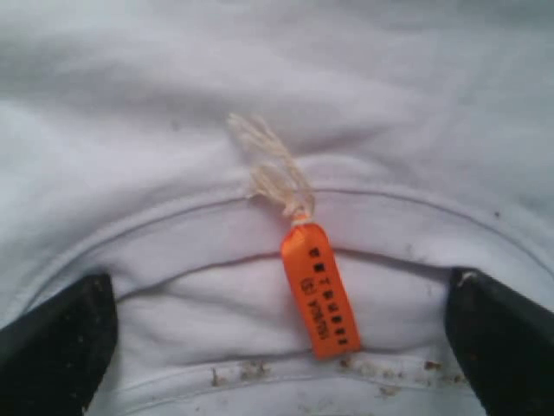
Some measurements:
Where's the collar @ [215, 234] relative to the claw, left or right?
left
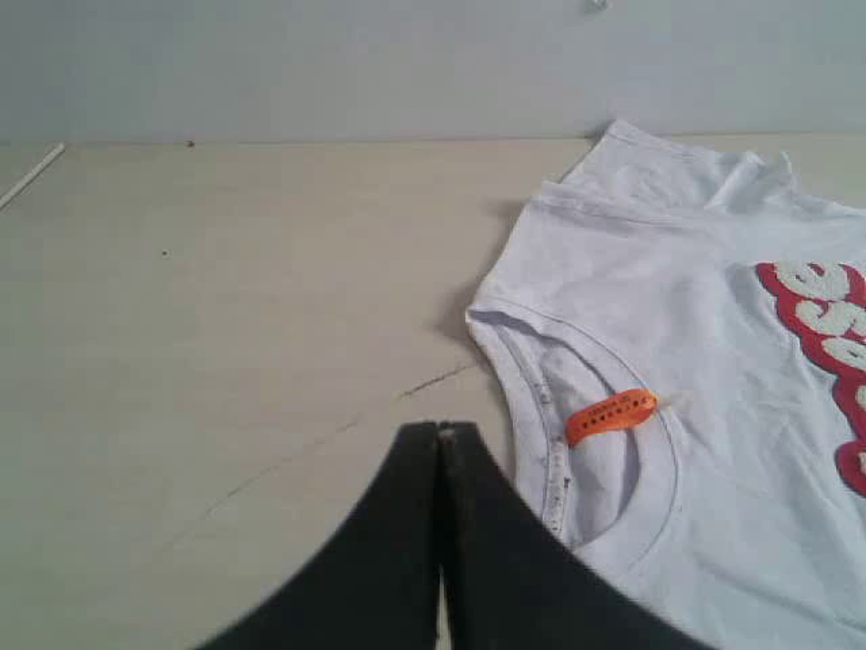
Where's the collar @ [540, 406] relative to the claw, left or right?
right
